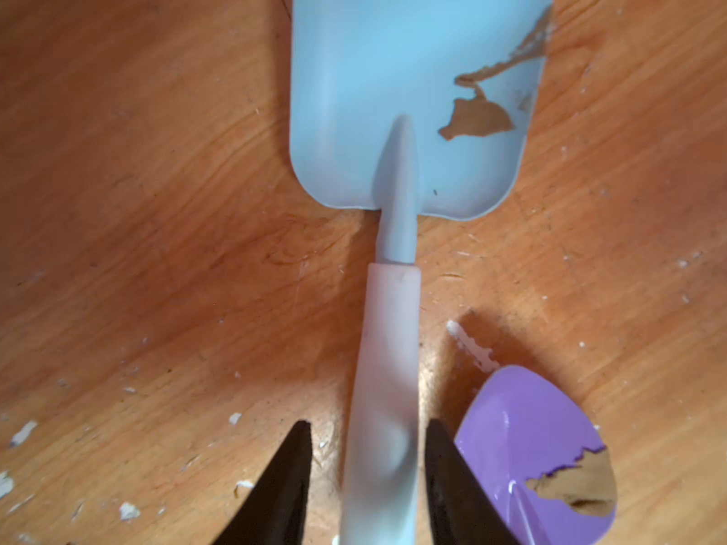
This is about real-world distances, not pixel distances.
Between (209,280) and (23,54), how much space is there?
3.05 inches

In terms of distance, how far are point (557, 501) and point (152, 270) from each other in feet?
0.558

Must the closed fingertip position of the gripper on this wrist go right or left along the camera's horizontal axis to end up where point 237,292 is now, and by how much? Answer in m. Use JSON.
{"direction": "left", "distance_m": 0.042}

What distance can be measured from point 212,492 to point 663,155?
201 mm

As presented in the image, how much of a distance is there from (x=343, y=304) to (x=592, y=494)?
12.0 centimetres

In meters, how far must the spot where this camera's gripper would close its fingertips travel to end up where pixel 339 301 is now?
0.041

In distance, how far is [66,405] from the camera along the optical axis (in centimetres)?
10.3

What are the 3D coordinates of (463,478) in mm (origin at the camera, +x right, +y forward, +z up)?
(23, 73, -45)

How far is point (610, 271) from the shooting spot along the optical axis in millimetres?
116

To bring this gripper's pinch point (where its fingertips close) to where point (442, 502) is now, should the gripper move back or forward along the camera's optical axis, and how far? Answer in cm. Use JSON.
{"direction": "back", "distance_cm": 1.9}

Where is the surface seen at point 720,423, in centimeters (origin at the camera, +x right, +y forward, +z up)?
(15.4, 13.4, -6.1)

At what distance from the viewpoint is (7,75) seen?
0.085 metres

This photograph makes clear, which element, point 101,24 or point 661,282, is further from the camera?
point 661,282

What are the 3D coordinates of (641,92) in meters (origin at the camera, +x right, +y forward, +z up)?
(0.098, 0.106, 0.059)

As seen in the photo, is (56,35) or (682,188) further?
(682,188)

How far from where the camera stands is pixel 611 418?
127 millimetres

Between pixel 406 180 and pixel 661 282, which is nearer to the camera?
pixel 406 180

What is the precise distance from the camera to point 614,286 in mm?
117

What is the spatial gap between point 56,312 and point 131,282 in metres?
0.025

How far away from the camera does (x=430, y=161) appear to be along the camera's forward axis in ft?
0.322

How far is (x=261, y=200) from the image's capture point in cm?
9.8

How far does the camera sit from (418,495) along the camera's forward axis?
12.2 centimetres

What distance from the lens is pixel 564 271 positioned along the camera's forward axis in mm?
114

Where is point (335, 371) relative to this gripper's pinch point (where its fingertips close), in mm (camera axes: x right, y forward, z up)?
(-10, 14, 15)

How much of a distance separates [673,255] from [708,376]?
0.178ft
